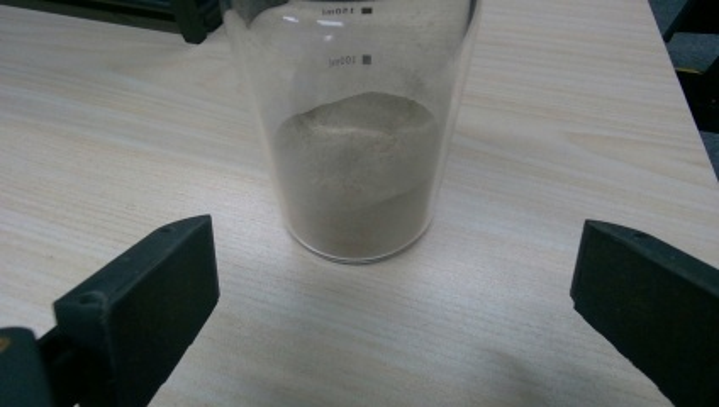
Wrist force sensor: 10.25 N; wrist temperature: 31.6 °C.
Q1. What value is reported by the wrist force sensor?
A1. The wrist force sensor reports 10.25 N.

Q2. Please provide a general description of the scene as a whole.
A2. A clear beaker with printed volume markings stands on a pale wood-grain surface and is partly filled with a greyish, powdery substance. Two dark gripper fingers extend into view from the left and right sides. Dark objects are partly visible at the upper corners of the image.

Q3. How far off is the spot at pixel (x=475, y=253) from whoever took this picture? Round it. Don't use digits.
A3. Five inches.

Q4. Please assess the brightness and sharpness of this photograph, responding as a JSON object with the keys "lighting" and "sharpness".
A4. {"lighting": "moderate and somewhat dim, with soft reflections", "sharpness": "slightly soft and grainy"}

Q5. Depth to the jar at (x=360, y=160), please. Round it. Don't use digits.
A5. Four inches.

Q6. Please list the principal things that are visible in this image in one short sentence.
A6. The image shows a transparent beaker holding a greyish powder, a light wood-grain table, two dark gripper fingers, and some dark objects at the upper edges.

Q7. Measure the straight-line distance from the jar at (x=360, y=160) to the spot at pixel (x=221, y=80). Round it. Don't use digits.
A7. Six inches.

